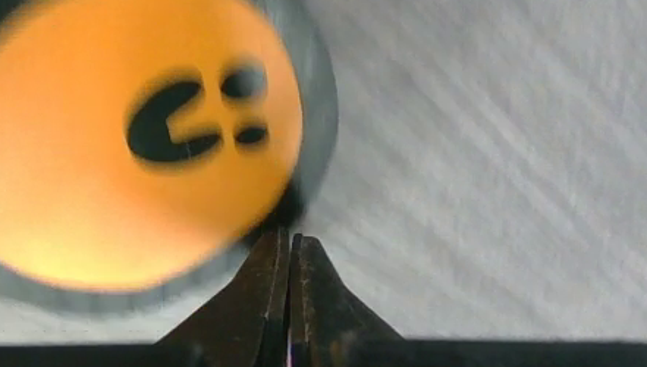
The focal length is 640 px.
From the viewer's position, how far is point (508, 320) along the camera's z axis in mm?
200

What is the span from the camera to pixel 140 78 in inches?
4.60

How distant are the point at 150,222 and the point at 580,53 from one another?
10.5 centimetres

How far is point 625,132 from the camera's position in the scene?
167 millimetres

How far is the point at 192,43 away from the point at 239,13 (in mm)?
10

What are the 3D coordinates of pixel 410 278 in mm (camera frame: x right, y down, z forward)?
(23, 26, 175)

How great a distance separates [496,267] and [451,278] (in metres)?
0.014

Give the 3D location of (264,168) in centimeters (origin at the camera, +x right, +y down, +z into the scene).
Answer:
(-1.3, -0.3, 13.7)

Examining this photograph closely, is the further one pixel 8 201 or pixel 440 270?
pixel 440 270

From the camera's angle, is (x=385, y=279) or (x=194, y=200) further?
(x=385, y=279)

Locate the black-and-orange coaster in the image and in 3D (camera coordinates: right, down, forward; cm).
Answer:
(116, 129), at (-4.0, -1.0, 12.1)

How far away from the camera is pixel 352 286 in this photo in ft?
0.560

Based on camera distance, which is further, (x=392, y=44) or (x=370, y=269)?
(x=370, y=269)

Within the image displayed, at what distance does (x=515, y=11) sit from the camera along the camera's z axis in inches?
5.33

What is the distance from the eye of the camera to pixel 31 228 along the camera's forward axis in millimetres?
128

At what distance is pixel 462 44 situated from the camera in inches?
5.37

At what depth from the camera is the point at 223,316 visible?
92 millimetres

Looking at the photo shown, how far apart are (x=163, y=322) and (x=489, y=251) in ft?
0.295
